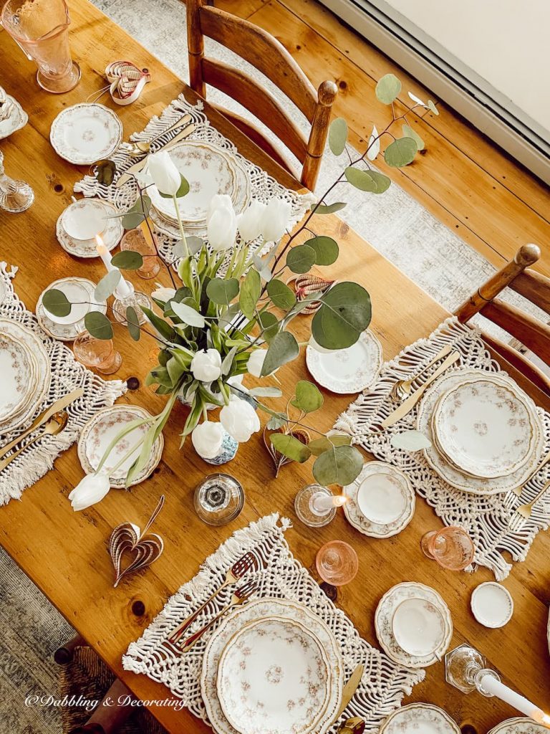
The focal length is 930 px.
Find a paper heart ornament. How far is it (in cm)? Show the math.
Pixel: (134, 546)
Edge pixels: (114, 584), (163, 494)
Apparent size = √((163 - 114)² + (584 - 494)²) = 102 px
Real size ≈ 19.6 cm
Distance = focal length · real size / apparent size = 930 · 19.6 / 102 = 178.7 cm
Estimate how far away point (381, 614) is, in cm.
177.1
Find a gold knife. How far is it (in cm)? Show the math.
Pixel: (419, 393)
Edge pixels: (384, 427), (457, 352)
Apparent size = √((457 - 384)² + (427 - 352)²) = 105 px
Real size ≈ 21.4 cm
Distance = focal length · real size / apparent size = 930 · 21.4 / 105 = 189.5 cm
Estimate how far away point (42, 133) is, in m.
2.04
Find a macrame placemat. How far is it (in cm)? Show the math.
Pixel: (200, 133)
Edge pixels: (87, 175), (311, 195)
Apparent size = √((311 - 87)² + (195 - 175)²) = 225 px
Real size ≈ 48.7 cm
Distance = focal length · real size / apparent size = 930 · 48.7 / 225 = 201.3 cm
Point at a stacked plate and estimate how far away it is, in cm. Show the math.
Pixel: (203, 186)
Edge pixels: (157, 228), (232, 155)
Apparent size = √((232 - 157)² + (228 - 155)²) = 105 px
Real size ≈ 22.3 cm
Distance = focal length · real size / apparent size = 930 · 22.3 / 105 = 197.5 cm
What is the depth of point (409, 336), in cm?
194.7
